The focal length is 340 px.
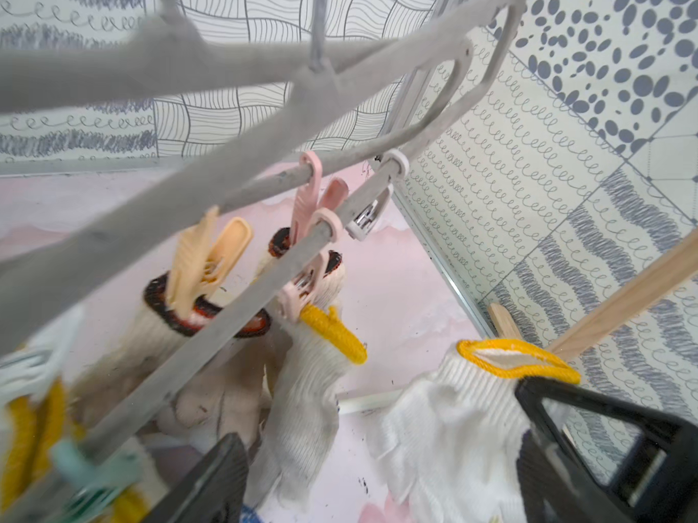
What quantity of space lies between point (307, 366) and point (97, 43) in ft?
1.307

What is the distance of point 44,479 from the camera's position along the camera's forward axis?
0.098 metres

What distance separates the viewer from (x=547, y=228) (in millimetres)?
456

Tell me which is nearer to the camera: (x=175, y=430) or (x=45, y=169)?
(x=175, y=430)

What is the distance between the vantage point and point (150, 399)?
10.9 cm

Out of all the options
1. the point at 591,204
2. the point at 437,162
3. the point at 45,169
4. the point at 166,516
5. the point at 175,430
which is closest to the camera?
the point at 166,516

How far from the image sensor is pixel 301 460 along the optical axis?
239mm

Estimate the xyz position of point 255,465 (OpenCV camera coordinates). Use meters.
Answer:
(-0.075, 0.158, 0.297)

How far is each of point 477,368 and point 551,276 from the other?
0.331 meters

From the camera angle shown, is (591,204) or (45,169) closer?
(591,204)

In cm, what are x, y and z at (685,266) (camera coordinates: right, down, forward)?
(30.2, 0.4, 27.9)

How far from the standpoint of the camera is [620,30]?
344mm

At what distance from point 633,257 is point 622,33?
232 mm

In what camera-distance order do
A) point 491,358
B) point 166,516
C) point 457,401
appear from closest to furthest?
point 166,516, point 491,358, point 457,401

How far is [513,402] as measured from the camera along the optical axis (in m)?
0.205

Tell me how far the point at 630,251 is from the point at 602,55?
0.214m

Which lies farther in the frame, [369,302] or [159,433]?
[369,302]

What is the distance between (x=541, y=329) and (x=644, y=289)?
193mm

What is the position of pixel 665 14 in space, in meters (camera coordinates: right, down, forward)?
(0.317, -0.232, 0.311)

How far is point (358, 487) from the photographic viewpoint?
0.335 meters

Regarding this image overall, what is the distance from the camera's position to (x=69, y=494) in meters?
0.098

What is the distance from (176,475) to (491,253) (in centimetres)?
48.1

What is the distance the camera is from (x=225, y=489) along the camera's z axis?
88mm
